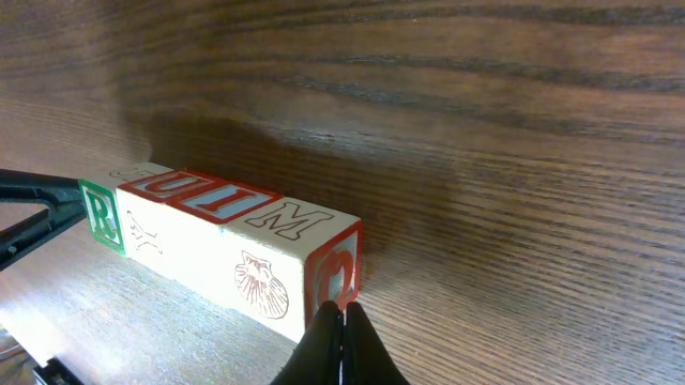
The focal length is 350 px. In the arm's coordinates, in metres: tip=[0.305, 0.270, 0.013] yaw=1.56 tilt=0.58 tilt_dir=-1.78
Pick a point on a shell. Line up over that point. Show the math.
Shell: pixel (262, 280)
Spot straight below the gripper: (377, 279)
Offset right in the image ~ -0.021 m
Offset up in the image ~ 0.009 m
Image right, in the arm's axes = (cos(yaw), sin(yaw)) = (cos(1.56), sin(1.56)) = (0.011, 1.000)
Image up, in the arm's axes = (-sin(yaw), cos(yaw)) = (-1.000, 0.011)
Move = offset right * image right + offset up * image up = -0.021 * (0.011, 1.000) + 0.009 * (-1.000, 0.011) = (-0.009, -0.021) m
Goal = tip + move = (0.305, 0.270) + (-0.009, -0.021) = (0.296, 0.249) m
Distance to move = sqrt((-0.009)**2 + (-0.021)**2) = 0.023 m
Lined up to begin with (within 0.02 m)? 0.023 >= 0.02, so no
